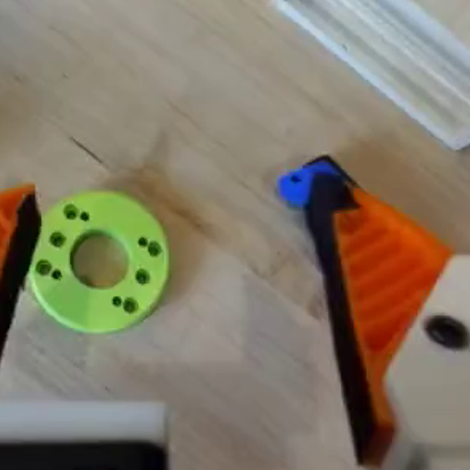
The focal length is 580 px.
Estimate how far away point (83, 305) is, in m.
0.357
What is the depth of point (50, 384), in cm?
35.7
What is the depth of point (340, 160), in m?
0.441
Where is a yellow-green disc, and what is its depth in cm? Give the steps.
Position in the image: (97, 258)
Endpoints: (98, 191), (98, 332)
Size in the image = 332 - 191 = 141 px
Physical size: about 9.0 cm
Depth = focal length * physical size / size in the image = 580 * 9.0 / 141 = 37.0 cm
